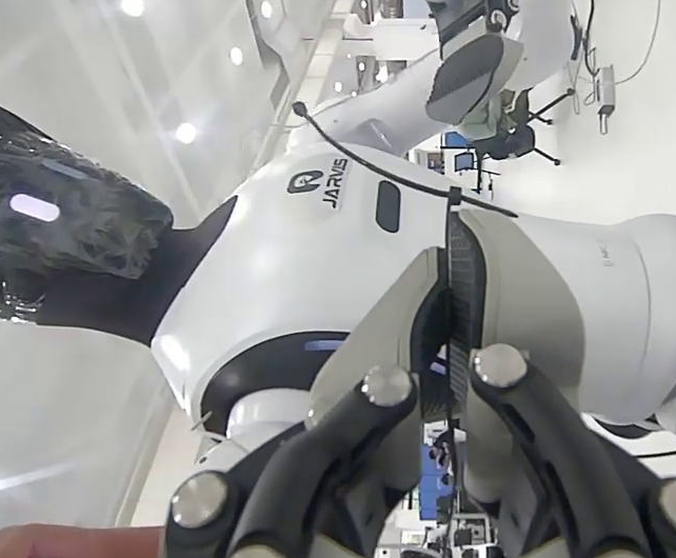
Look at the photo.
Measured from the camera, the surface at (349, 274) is 16.8 in away.
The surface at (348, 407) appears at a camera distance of 3.3 in.
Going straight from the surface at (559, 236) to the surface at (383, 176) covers 7.7 in.
